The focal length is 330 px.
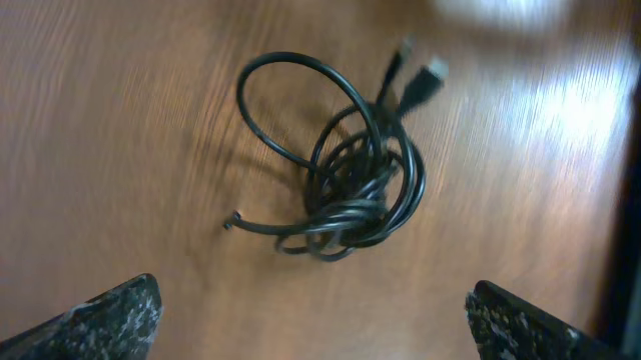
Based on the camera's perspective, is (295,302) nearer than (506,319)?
No

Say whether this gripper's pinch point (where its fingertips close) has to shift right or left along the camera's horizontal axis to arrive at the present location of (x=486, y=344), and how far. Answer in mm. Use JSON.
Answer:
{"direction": "right", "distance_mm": 46}

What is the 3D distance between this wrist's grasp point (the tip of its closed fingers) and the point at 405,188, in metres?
0.12

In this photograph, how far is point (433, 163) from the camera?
27.1cm

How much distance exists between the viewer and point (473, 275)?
26.6 centimetres

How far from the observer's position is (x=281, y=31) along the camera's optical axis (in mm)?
280

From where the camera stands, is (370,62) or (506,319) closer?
(506,319)

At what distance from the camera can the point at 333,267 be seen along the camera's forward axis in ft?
0.88

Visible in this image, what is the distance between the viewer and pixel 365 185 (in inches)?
8.18

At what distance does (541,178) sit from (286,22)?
0.25 meters

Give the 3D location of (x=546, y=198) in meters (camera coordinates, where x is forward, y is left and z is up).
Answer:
(0.268, -0.187, -0.015)

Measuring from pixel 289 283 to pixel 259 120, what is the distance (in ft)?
0.46

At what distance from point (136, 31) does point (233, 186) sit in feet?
0.54

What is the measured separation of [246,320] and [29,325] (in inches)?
7.32

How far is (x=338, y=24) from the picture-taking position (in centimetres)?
27.9

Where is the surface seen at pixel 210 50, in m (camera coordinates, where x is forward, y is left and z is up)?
(0.281, 0.096, 0.113)

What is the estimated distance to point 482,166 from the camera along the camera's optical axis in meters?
0.27

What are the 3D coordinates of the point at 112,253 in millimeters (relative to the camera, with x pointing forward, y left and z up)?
(274, 177, -62)

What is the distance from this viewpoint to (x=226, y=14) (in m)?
0.28

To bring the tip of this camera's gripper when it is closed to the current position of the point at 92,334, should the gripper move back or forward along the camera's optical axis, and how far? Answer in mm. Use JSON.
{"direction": "back", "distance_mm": 29}

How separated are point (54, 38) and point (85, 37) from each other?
2.8 cm

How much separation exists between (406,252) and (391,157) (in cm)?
9.3

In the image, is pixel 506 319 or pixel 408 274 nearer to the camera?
pixel 506 319

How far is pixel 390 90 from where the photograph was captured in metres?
0.27

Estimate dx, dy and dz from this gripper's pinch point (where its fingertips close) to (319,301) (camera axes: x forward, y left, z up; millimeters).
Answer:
(172, 0, -66)
